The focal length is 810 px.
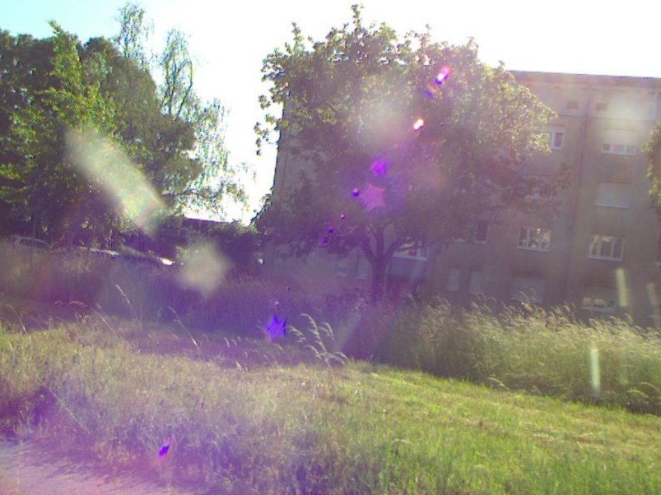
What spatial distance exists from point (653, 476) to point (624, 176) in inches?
1514

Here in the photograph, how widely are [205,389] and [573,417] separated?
519 cm

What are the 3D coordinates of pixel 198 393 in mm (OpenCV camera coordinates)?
(-1130, 1204, 6877)

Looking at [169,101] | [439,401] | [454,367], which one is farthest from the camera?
[169,101]

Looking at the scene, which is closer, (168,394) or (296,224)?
(168,394)

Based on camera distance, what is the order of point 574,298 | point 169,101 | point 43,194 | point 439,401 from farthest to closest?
point 169,101 > point 574,298 > point 43,194 > point 439,401

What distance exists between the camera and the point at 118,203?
908 inches

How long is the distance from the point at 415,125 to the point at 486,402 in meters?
21.3

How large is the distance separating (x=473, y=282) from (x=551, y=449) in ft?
123

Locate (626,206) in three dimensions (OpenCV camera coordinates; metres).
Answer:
(15.32, -2.00, 43.00)

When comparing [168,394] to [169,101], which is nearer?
[168,394]

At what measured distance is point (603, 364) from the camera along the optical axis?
12976 mm

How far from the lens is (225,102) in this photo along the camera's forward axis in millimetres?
49770

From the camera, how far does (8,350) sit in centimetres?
834

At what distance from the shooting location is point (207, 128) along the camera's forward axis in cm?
4963

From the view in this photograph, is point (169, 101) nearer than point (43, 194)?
No

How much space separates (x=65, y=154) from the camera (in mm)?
21822

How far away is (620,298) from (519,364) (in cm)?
3211

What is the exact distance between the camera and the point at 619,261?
42.7 m

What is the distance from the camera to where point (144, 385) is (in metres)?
7.42

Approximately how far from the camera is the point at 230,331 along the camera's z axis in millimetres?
14404

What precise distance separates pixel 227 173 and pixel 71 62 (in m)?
26.3

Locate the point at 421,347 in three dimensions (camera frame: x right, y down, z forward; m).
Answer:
(1.52, 1.62, 13.60)
